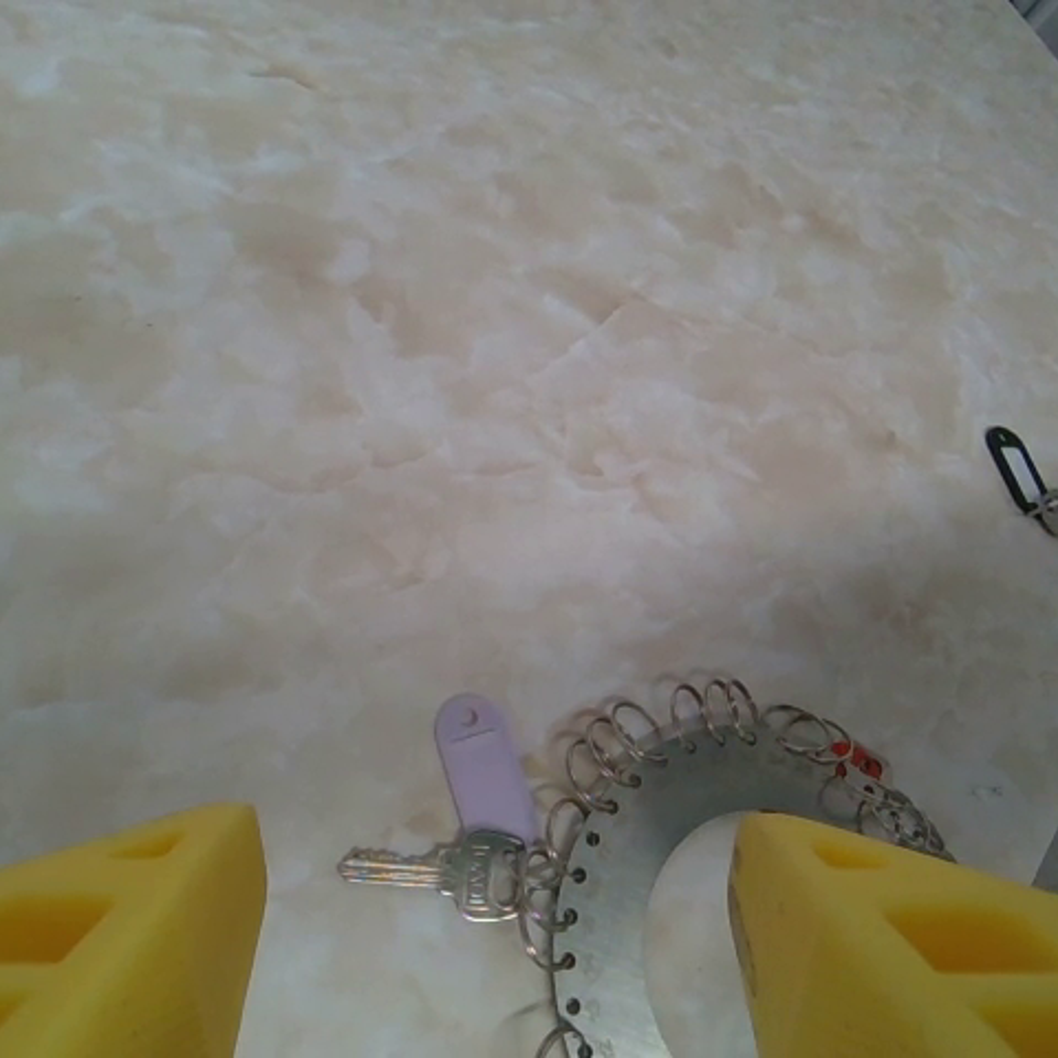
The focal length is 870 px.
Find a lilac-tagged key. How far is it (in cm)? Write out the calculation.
Pixel: (474, 748)
Edge pixels: (459, 694), (503, 831)
Span in the image = √((503 - 459)² + (831 - 694)²) = 144 px
True span ≈ 4.2 cm
Distance = focal length × true span / span in the image = 870 × 4.2 / 144 = 25.4 cm
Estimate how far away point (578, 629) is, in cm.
29.4
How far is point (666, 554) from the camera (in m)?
0.320
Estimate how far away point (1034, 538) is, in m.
0.385
